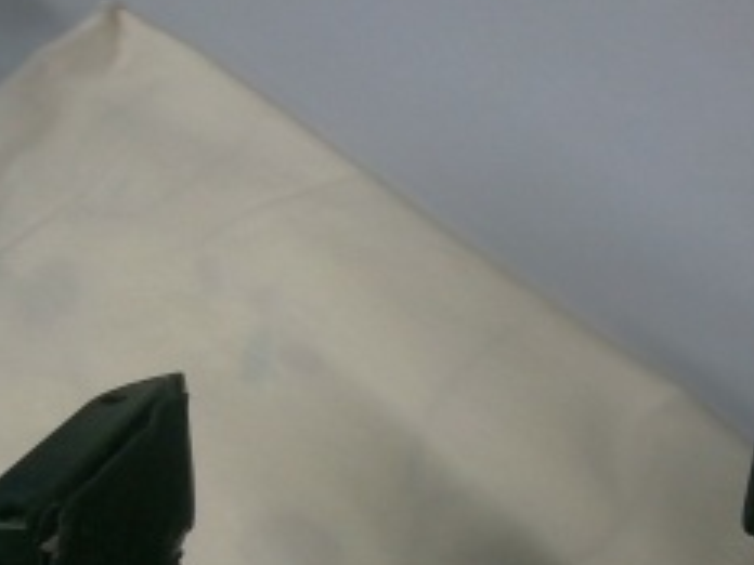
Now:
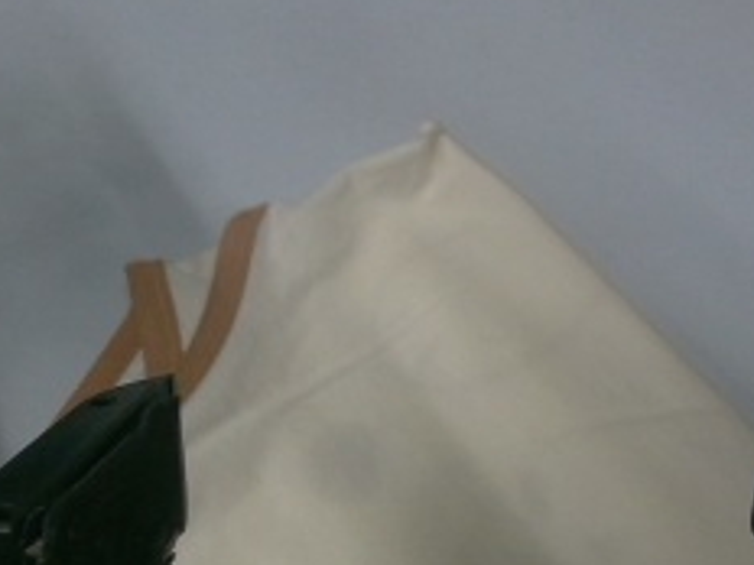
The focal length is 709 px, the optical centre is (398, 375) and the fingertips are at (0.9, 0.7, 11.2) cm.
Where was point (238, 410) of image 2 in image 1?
out of view
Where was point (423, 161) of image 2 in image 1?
[108, 36]
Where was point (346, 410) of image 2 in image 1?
[50, 249]
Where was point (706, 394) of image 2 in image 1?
[348, 167]
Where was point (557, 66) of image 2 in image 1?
out of view
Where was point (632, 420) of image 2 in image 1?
[287, 200]
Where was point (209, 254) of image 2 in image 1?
out of view
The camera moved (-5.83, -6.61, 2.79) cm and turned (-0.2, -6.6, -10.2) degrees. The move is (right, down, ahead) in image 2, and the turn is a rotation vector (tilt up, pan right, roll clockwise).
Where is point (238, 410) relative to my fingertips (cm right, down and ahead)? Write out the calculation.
In image 1: out of view, so can't triangulate
Estimated depth ≈ 20.2 cm
Right of the camera = (x − centre x) × depth / focal length = (238 − 398) × 20.2 / 709 = -4.6 cm
Down from the camera = (y − centre y) × depth / focal length = (410 − 375) × 20.2 / 709 = 1.0 cm
From the fingertips = (right, down, depth) − fingertips = (-4.6, 1.0, 20.2) − (0.9, 0.7, 11.2) = (-5.5, 0.3, 9.0) cm
Between the fingers? no
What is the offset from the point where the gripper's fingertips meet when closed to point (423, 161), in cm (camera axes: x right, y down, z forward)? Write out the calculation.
In image 1: (108, 36)
Lens distortion: small
Without the rotation = (108, 36) rotated by (0.2, 6.6, 10.2) degrees = (260, 7)
Shift in x = 260 − 423 = -163 px
Pixels from centre = 260 − 398 = -138 px
Depth = (focal length × move right − pixels from centre × move ahead) / shift = (709 × (-5.83) − (-138) × 2.79) / (-163) = (-4133.47 − (-385.02)) / (-163) = -3748.45 / (-163) = 23.0 cm
Right of the camera = (x − centre x) × depth / focal length = (423 − 398) × 23.0 / 709 = 0.8 cm
Down from the camera = (y − centre y) × depth / focal length = (161 − 375) × 23.0 / 709 = -6.9 cm
From the fingertips = (right, down, depth) − fingertips = (0.8, -6.9, 23.0) − (0.9, 0.7, 11.2) = (-0.1, -7.6, 11.8) cm
Between the fingers? no
